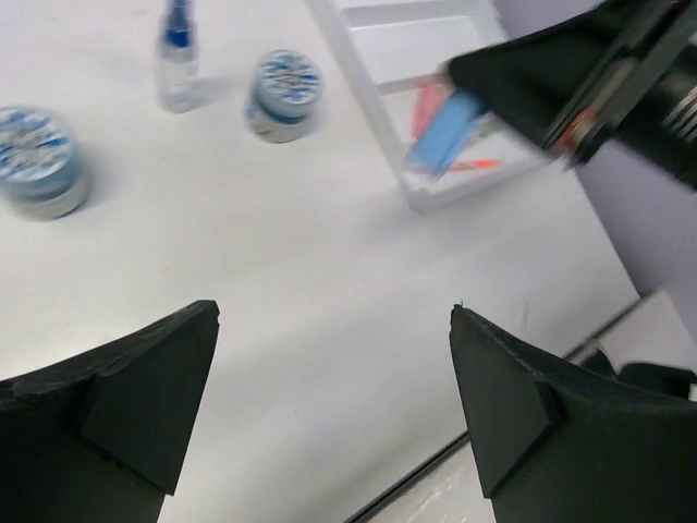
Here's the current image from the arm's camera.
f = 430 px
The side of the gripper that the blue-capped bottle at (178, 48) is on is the left.
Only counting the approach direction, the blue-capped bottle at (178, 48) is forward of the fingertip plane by 11.1 inches.
